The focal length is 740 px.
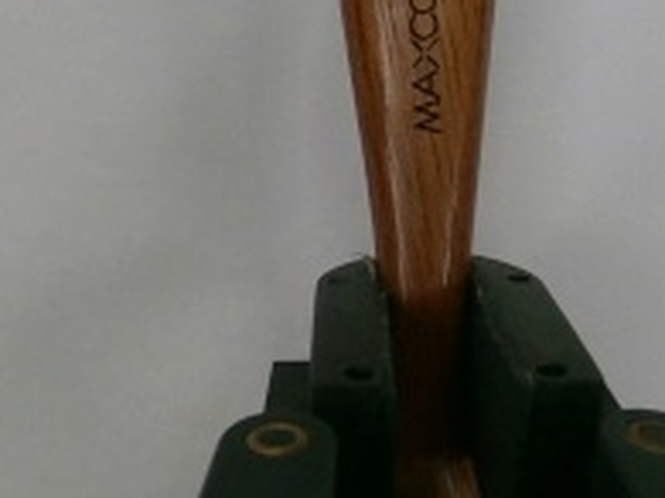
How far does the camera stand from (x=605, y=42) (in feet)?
0.48

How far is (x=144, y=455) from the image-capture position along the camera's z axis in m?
0.14

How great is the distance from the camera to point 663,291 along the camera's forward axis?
5.59 inches

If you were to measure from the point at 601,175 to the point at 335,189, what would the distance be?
0.171 ft

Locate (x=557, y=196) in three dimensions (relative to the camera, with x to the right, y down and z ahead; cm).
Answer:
(4.4, -1.0, 14.4)

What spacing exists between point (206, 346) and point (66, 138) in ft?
0.16

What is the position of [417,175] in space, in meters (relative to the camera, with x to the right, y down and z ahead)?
(0.010, -0.009, 0.090)

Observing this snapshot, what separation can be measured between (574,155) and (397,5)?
71 mm

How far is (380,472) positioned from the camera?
0.07m

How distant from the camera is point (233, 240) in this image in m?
0.14

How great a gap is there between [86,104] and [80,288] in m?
0.04

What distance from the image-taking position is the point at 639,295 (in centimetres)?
14.2

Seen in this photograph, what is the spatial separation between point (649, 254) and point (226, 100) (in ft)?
0.29

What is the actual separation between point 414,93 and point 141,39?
0.08 m

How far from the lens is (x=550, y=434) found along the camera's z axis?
0.238 feet

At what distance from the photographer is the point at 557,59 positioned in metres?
0.15

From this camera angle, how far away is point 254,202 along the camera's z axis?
0.14 metres

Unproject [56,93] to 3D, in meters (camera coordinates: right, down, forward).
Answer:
(-0.053, -0.030, 0.144)
